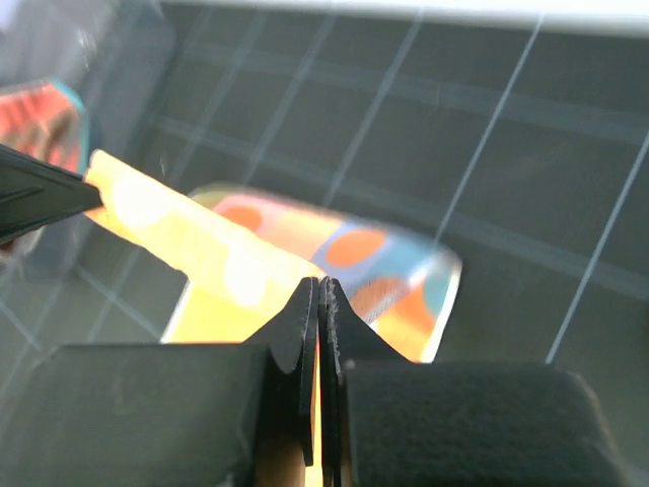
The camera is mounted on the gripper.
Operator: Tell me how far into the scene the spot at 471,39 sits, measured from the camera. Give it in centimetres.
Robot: That's 35.3 cm.
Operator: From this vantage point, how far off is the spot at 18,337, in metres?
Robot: It's 0.516 m away.
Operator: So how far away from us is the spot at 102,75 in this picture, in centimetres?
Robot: Maybe 60.3 cm.
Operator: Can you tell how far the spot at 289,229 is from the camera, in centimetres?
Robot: Maybe 37.3 cm.
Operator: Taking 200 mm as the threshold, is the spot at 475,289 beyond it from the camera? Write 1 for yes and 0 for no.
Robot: 1
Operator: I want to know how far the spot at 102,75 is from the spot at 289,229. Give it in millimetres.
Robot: It's about 455 mm.
